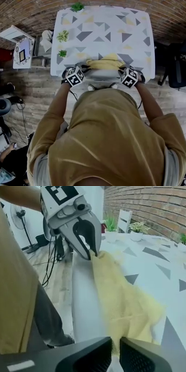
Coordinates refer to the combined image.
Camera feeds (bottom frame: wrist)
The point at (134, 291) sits 6.5 inches from the camera.
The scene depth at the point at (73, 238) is 8.1 inches.
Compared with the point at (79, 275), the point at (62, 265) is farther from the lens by 54.4 inches.
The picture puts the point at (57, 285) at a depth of 49.9 inches.
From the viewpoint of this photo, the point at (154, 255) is 11.3 inches away.
